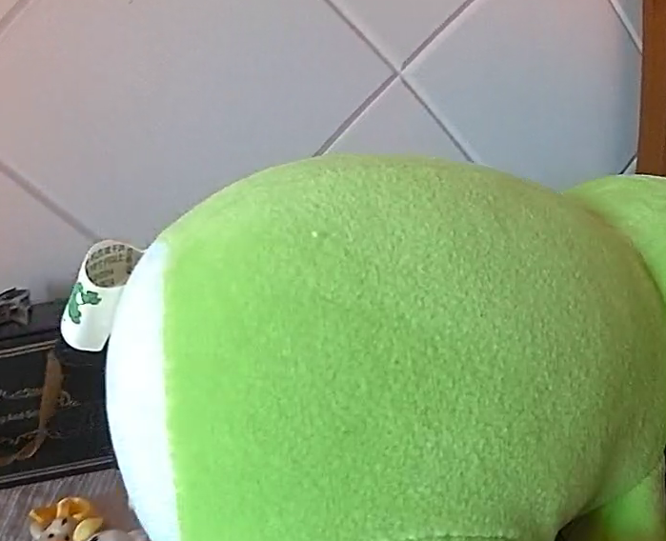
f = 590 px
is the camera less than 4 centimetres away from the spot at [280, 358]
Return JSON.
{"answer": false}
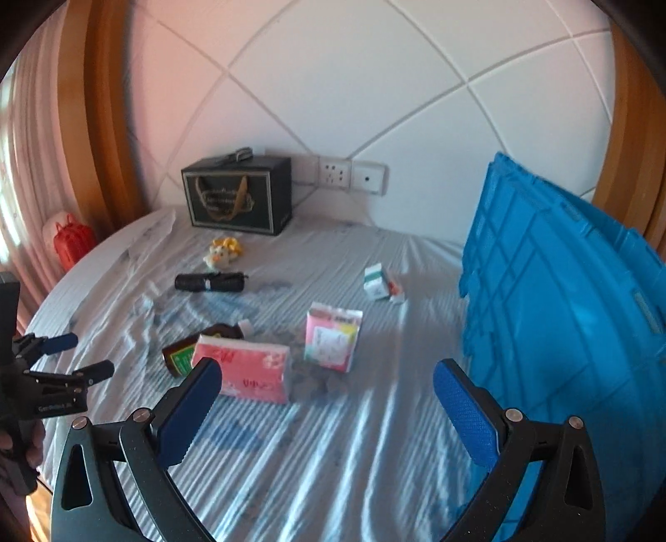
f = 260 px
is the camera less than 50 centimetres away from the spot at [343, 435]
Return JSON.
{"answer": true}
